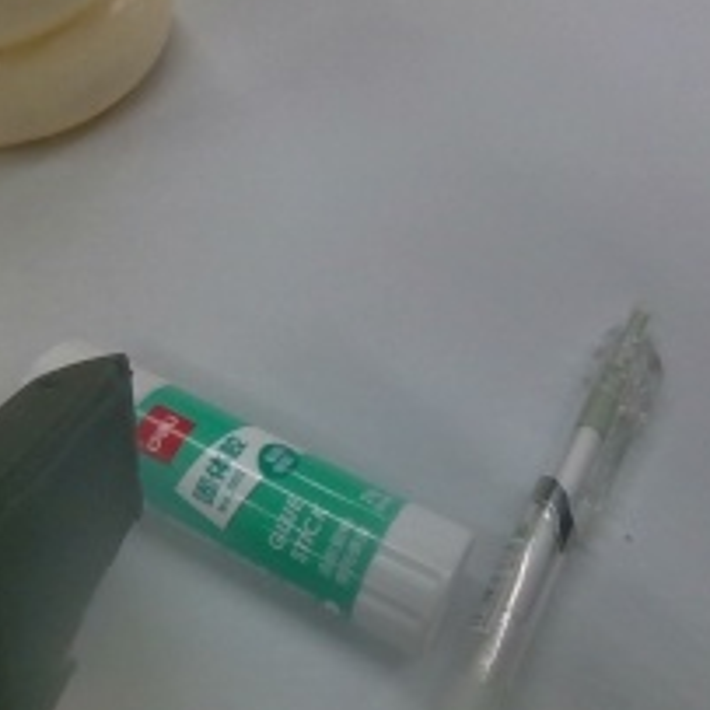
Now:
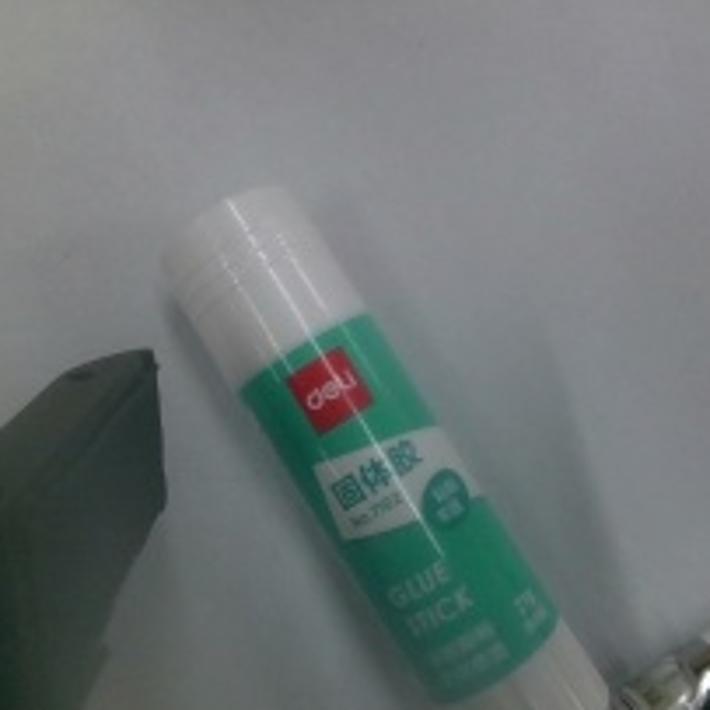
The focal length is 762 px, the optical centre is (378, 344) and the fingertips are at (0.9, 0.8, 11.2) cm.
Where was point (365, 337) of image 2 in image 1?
[172, 395]
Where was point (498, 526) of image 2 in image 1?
[329, 464]
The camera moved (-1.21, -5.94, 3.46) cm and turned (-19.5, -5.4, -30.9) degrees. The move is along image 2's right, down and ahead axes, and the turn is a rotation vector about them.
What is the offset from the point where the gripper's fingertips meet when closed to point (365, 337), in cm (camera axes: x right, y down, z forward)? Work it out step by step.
In image 1: (172, 395)
Lens distortion: small
Corrected for the turn = (172, 395) rotated by (19.5, 5.4, 30.9) degrees = (309, 44)
Shift in y = 44 − 337 = -293 px
Pixels from centre = 44 − 344 = -300 px
Depth = (focal length × move down − pixels from centre × move ahead) / shift = (762 × (-5.94) − (-300) × 3.46) / (-293) = (-4526.28 − (-1038)) / (-293) = -3488.28 / (-293) = 11.9 cm
Right of the camera = (x − centre x) × depth / focal length = (365 − 378) × 11.9 / 762 = -0.2 cm
Down from the camera = (y − centre y) × depth / focal length = (337 − 344) × 11.9 / 762 = -0.1 cm
Offset = (right, down, depth) − fingertips = (-0.2, -0.1, 11.9) − (0.9, 0.8, 11.2) = (-1.1, -0.9, 0.7) cm
If I closed now, would that point be between the fingertips? maybe
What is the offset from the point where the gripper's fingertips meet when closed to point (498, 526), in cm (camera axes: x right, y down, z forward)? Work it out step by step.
In image 1: (329, 464)
Lens distortion: small
Corrected for the turn = (329, 464) rotated by (19.5, 5.4, 30.9) degrees = (412, 191)
Shift in y = 191 − 526 = -335 px
Pixels from centre = 191 − 344 = -153 px
Depth = (focal length × move down − pixels from centre × move ahead) / shift = (762 × (-5.94) − (-153) × 3.46) / (-335) = (-4526.28 − (-529.38)) / (-335) = -3996.9 / (-335) = 11.9 cm
Right of the camera = (x − centre x) × depth / focal length = (498 − 378) × 11.9 / 762 = 1.9 cm
Down from the camera = (y − centre y) × depth / focal length = (526 − 344) × 11.9 / 762 = 2.8 cm
Offset = (right, down, depth) − fingertips = (1.9, 2.8, 11.9) − (0.9, 0.8, 11.2) = (1.0, 2.0, 0.7) cm
If I closed now, would that point be between the fingertips? no
